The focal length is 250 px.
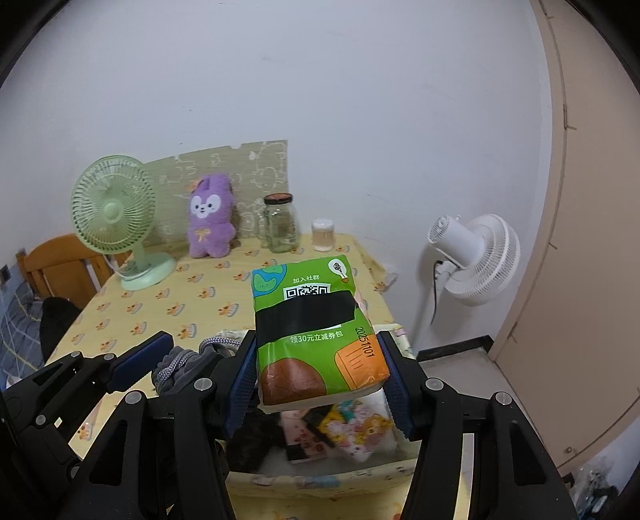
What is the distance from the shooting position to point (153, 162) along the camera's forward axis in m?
0.551

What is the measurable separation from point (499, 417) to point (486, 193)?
2.967 ft

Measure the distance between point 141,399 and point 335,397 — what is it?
7.3 centimetres

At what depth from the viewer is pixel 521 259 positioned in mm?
842

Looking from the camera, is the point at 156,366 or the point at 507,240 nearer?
the point at 156,366

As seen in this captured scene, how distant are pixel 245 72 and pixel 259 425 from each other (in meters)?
0.738

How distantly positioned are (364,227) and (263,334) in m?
0.673

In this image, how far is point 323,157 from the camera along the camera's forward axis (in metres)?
0.615

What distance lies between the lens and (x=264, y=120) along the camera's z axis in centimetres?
54.6

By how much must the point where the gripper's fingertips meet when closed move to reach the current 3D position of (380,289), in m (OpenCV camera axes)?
(0.205, 0.014, 0.671)

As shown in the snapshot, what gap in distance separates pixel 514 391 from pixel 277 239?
1.367m

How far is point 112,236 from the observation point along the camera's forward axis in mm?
376

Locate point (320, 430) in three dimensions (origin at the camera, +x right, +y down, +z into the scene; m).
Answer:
(0.002, 0.138, 0.187)

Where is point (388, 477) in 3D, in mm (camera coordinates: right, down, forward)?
(47, 135, 118)

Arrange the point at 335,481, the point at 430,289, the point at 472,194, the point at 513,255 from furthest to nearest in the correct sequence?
the point at 430,289
the point at 472,194
the point at 513,255
the point at 335,481

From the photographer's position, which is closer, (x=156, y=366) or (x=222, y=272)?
(x=156, y=366)

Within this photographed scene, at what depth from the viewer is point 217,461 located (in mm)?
48

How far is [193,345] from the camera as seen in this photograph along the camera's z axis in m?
0.348

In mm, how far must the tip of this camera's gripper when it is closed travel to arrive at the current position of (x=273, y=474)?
175

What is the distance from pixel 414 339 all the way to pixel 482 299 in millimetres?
523

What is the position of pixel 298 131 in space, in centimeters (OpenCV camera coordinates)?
(-5.2, -37.7, 57.2)

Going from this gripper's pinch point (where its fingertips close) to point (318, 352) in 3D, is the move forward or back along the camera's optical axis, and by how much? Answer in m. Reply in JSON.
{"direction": "back", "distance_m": 0.033}

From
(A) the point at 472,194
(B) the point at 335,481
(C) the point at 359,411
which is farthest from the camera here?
(A) the point at 472,194

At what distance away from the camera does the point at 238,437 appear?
7.44 inches

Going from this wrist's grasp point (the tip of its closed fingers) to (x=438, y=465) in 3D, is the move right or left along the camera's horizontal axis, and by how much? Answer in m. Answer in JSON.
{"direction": "right", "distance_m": 0.028}

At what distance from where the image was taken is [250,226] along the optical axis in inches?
27.42

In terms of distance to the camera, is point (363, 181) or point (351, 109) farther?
point (363, 181)
